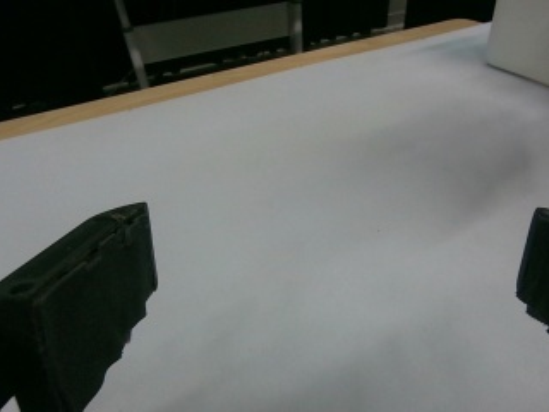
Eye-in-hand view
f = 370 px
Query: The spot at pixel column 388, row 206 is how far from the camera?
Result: Around 0.24 metres
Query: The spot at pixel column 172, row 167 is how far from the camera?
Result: Around 0.30 metres
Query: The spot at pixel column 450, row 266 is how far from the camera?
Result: Around 0.20 metres
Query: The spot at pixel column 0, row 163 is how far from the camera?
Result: Around 0.32 metres
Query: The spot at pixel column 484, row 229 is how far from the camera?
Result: Around 0.22 metres
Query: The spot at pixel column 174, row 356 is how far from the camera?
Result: Around 0.17 metres
